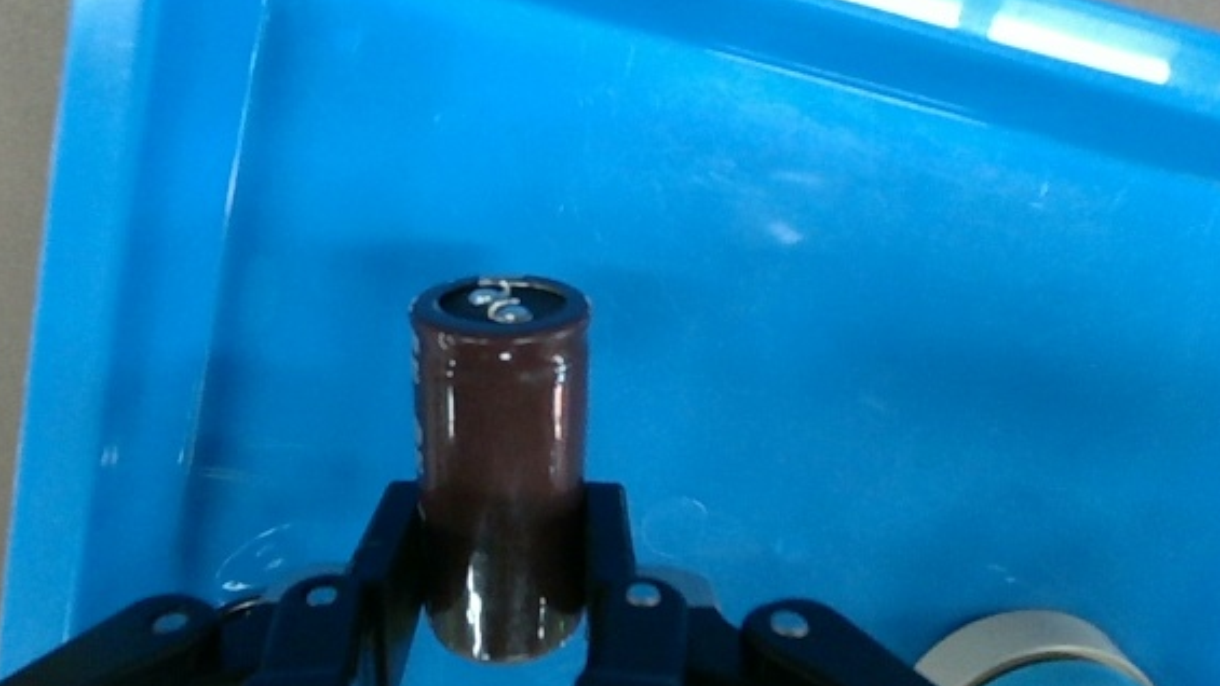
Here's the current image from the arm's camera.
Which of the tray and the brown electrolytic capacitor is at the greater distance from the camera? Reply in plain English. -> Probably the tray.
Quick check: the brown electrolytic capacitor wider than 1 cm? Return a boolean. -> True
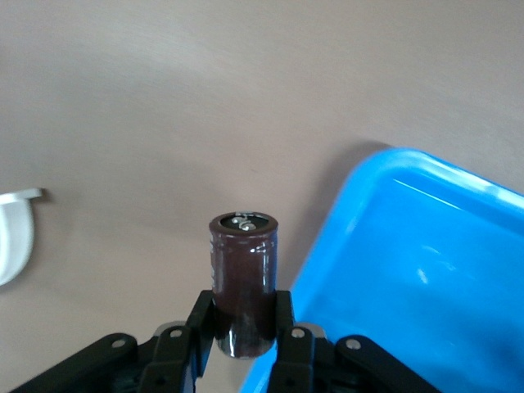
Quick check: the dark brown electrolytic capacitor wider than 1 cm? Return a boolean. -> True
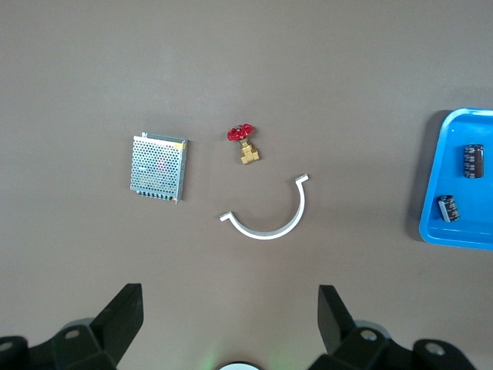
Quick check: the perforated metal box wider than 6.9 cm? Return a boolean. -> True
